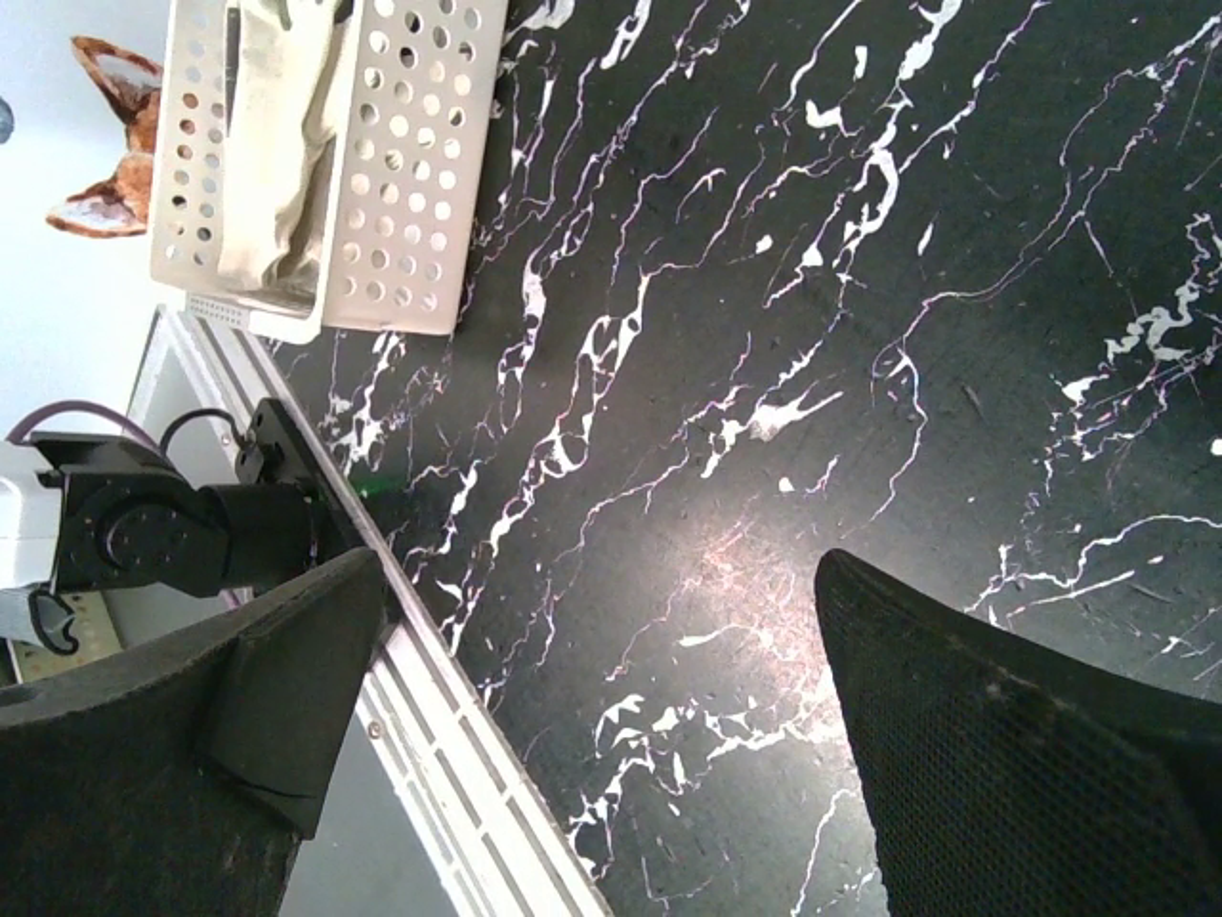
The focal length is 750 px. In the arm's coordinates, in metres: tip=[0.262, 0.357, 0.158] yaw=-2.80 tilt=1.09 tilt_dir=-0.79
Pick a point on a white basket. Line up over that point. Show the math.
White basket: at (409, 144)
Spot straight below the gripper: (865, 546)
Offset right in the image ≈ -0.186 m
Offset up in the image ≈ 0.180 m
Image right, in the arm's axes = (cos(yaw), sin(yaw)) = (cos(-2.80), sin(-2.80)) = (-0.942, -0.335)
Image up, in the arm's axes = (-sin(yaw), cos(yaw)) = (0.335, -0.942)
Move = offset right × image right + offset up × image up = -0.186 × (-0.942, -0.335) + 0.180 × (0.335, -0.942) = (0.236, -0.107) m
New position = tip + move = (0.262, 0.357) + (0.236, -0.107) = (0.498, 0.250) m
Distance to move = √(0.236² + (-0.107)²) = 0.259 m
Lined up before the move (within 0.02 m)? 0.259 ≥ 0.02, so no
